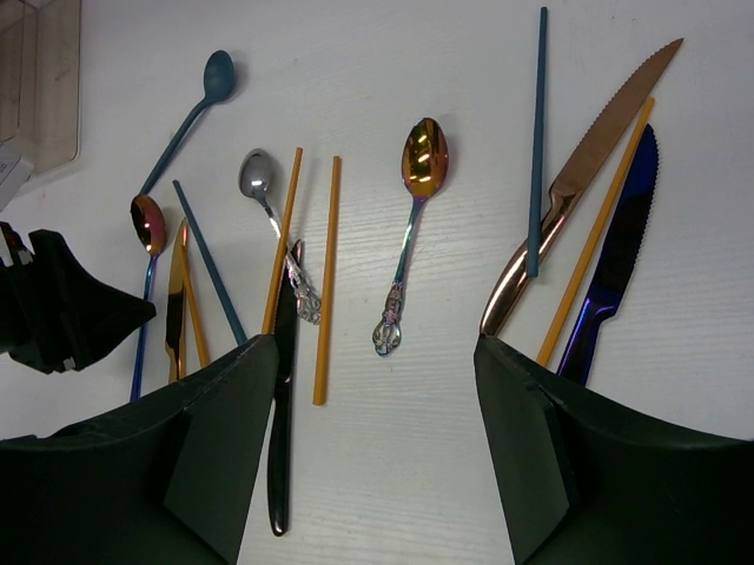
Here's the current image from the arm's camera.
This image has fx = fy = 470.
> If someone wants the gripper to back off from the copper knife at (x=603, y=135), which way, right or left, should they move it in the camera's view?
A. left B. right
A.
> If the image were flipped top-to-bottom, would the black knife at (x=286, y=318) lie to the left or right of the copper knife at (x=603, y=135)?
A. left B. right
A.
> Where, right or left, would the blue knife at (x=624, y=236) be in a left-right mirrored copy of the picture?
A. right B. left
B.
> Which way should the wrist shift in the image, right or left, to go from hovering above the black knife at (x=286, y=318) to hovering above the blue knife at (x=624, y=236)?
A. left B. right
B.
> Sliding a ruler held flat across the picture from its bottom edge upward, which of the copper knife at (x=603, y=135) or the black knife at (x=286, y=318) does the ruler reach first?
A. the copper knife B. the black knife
B.
